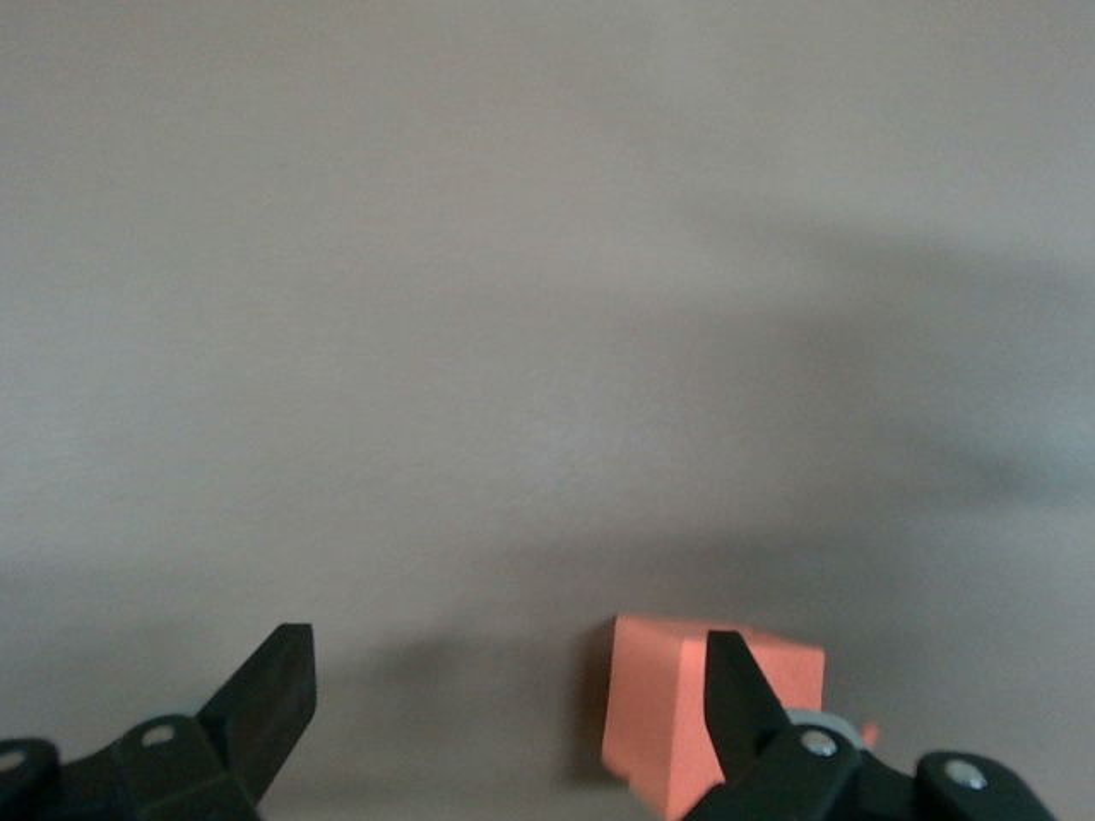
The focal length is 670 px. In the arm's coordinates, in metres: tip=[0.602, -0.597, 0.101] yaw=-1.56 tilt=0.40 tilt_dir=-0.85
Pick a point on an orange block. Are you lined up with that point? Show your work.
Orange block: at (656, 744)
Where the gripper would land: (447, 619)
Gap right in the image ≈ 0.066 m
Gap up in the image ≈ -0.041 m
Image right, in the arm's axes = (cos(yaw), sin(yaw)) = (cos(-1.56), sin(-1.56)) = (0.011, -1.000)
Image up, in the arm's axes = (-sin(yaw), cos(yaw)) = (1.000, 0.011)
Move = gap right · image right + gap up · image up = 0.066 · (0.011, -1.000) + (-0.041) · (1.000, 0.011) = (-0.040, -0.066) m
Goal = tip + move = (0.602, -0.597) + (-0.040, -0.066) = (0.562, -0.663) m
Distance to move = √((-0.040)² + (-0.066)²) = 0.077 m
Lined up (within 0.02 m)? 0.077 ≥ 0.02, so no
